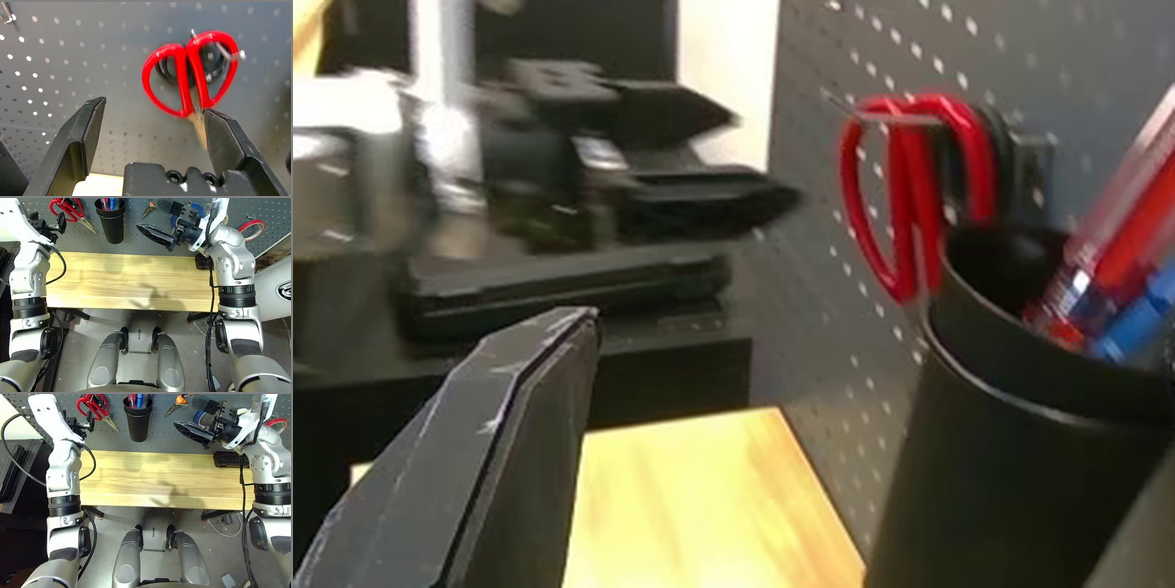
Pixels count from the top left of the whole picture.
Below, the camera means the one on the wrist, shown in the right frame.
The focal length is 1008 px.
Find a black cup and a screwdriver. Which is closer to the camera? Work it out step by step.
Black cup: pixel (1023, 447), depth ~ 24.5 cm
Screwdriver: pixel (1156, 196), depth ~ 27.6 cm
Depths: 24.5 < 27.6
Closer to the camera: black cup
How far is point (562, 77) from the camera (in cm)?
36.2
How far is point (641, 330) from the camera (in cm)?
101.9
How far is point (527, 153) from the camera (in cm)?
34.3
